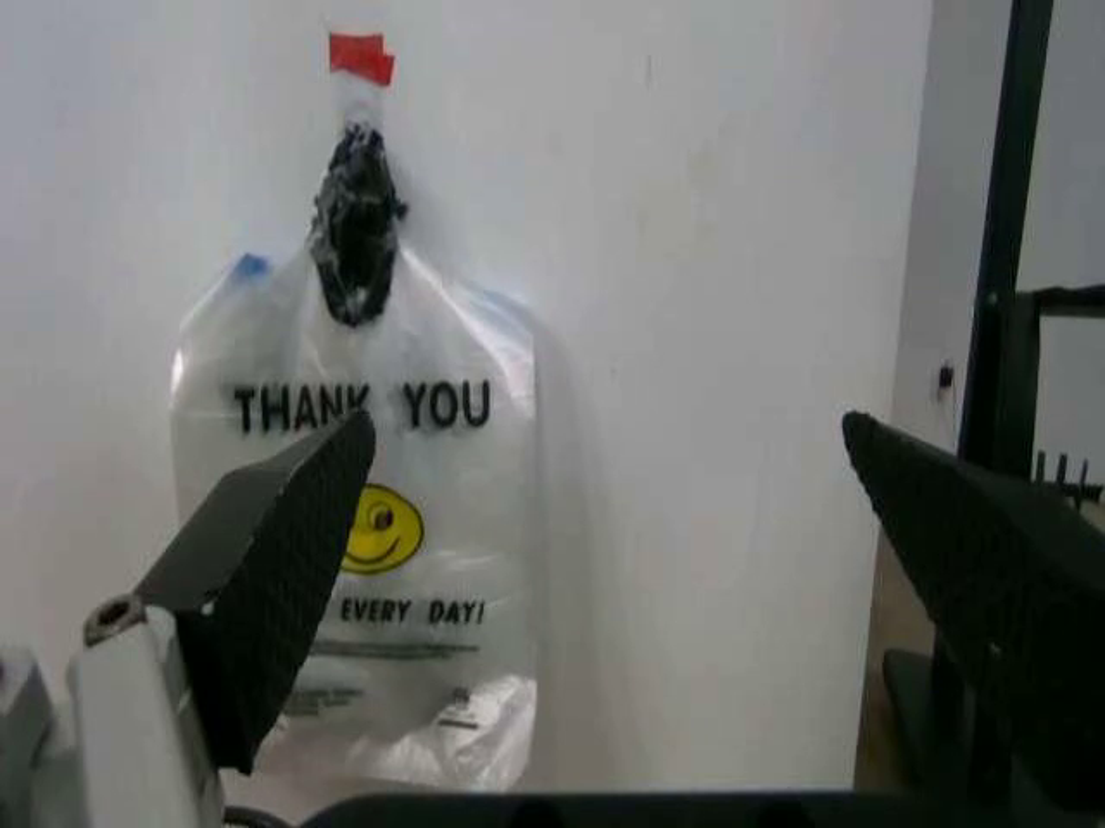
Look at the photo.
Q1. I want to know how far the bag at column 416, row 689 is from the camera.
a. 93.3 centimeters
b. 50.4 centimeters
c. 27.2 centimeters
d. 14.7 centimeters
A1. b.

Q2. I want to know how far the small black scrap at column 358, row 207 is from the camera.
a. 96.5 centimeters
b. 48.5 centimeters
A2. b.

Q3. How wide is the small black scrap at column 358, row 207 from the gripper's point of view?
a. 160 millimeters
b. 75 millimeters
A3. b.

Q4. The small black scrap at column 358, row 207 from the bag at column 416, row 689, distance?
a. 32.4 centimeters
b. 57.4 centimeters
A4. a.

